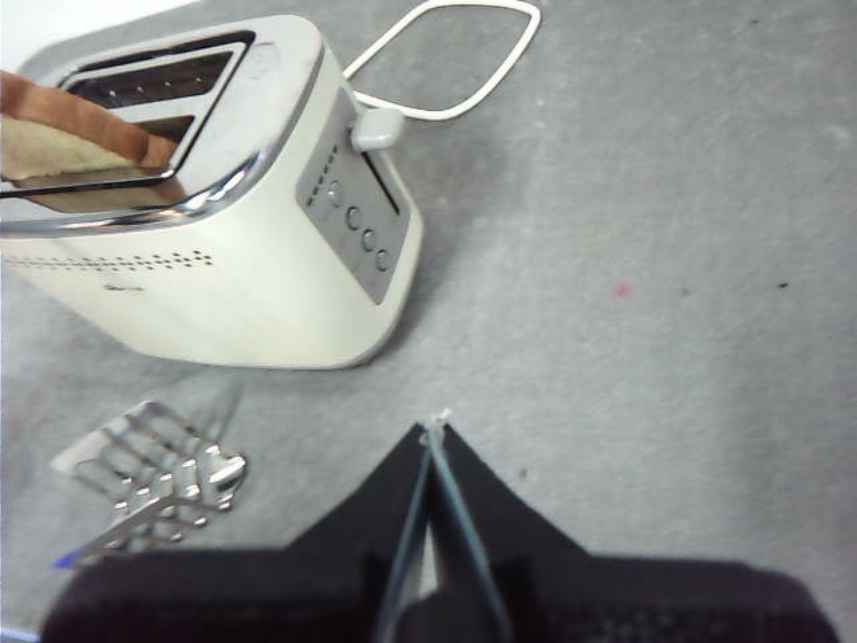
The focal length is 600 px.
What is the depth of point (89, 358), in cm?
52.7
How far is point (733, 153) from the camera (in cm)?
41.3
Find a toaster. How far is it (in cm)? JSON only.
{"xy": [263, 251], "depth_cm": 30.3}
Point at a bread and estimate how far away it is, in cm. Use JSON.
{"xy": [58, 133], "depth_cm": 29.5}
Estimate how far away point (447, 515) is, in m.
0.102
